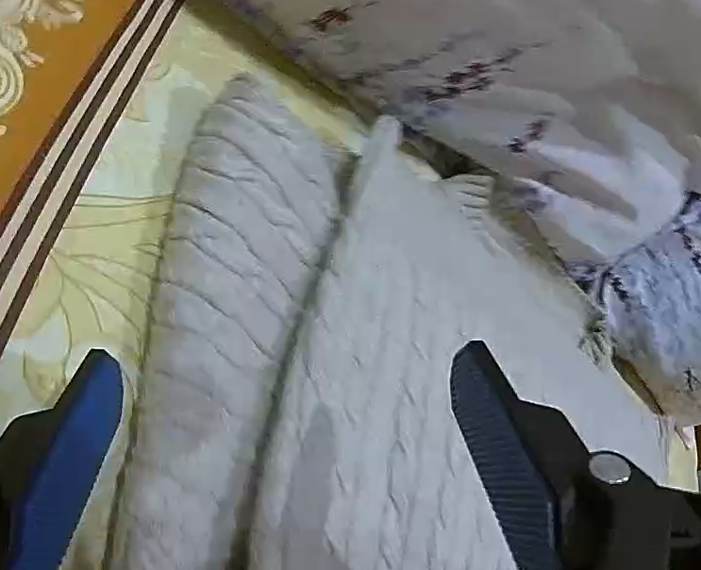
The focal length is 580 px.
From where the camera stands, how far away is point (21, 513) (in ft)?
0.22

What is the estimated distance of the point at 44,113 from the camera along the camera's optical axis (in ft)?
0.46

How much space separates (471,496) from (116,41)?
22.8 centimetres

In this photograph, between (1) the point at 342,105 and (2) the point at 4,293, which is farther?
(1) the point at 342,105

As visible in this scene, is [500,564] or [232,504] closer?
[232,504]

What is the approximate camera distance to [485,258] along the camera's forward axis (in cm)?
30.3

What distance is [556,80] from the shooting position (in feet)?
0.76

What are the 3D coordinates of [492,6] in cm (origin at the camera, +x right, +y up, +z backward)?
(5.4, 9.9, -18.9)

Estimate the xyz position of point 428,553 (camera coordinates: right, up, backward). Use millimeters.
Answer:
(32, -105, -209)

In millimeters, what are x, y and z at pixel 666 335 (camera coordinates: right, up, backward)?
(249, -47, -408)

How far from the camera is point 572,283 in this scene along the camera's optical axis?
37.4cm

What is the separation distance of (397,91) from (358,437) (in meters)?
0.14

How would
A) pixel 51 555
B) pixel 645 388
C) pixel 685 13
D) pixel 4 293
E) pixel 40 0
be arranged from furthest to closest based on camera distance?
pixel 645 388
pixel 685 13
pixel 40 0
pixel 4 293
pixel 51 555

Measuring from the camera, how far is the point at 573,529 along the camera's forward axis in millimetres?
75

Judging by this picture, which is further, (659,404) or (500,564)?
(659,404)

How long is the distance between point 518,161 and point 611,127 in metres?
0.05

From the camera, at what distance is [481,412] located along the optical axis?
4.20 inches

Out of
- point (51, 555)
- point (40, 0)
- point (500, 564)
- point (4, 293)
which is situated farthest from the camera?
point (500, 564)

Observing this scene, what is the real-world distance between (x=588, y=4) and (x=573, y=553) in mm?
187

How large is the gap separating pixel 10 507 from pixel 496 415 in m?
0.08

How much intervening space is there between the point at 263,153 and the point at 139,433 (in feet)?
0.33

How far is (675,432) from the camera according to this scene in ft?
2.06

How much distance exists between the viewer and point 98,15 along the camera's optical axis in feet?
0.54
